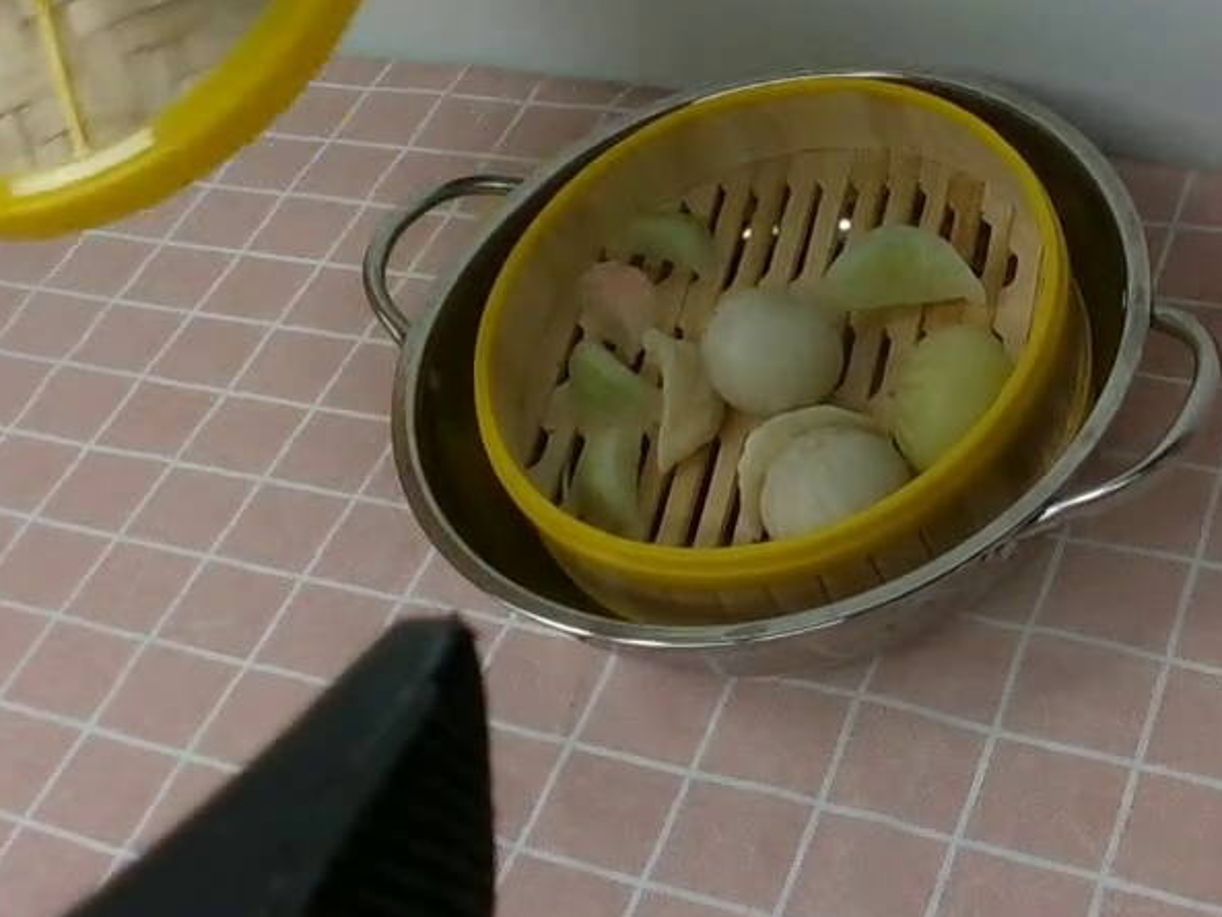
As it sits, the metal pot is 7.5 centimeters tall.
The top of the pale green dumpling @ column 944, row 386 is 7.6 centimeters above the table.
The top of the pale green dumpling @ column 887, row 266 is 6.3 centimeters above the table.
